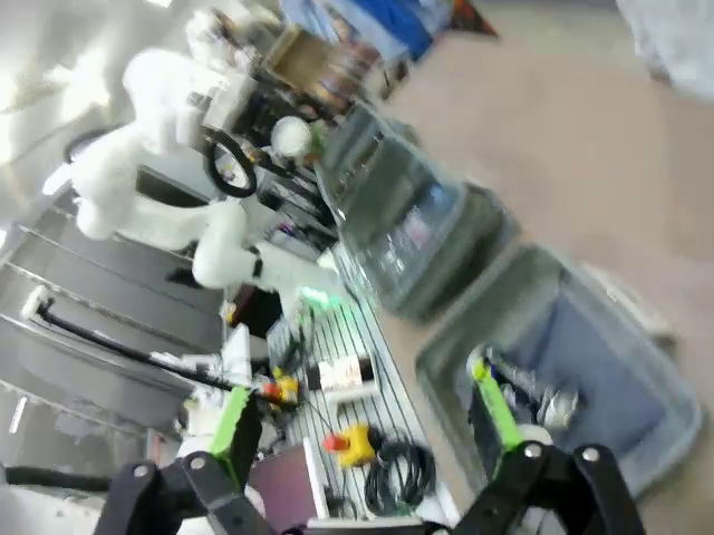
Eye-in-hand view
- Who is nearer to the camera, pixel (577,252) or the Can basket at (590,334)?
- the Can basket at (590,334)
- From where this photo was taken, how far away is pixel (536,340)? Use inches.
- approx. 17.5 inches
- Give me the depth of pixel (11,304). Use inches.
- approx. 102.9 inches
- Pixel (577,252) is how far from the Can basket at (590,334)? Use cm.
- approx. 11.2 centimeters
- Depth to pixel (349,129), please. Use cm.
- approx. 105.4 centimeters
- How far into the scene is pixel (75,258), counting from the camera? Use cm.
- approx. 350.4 centimeters
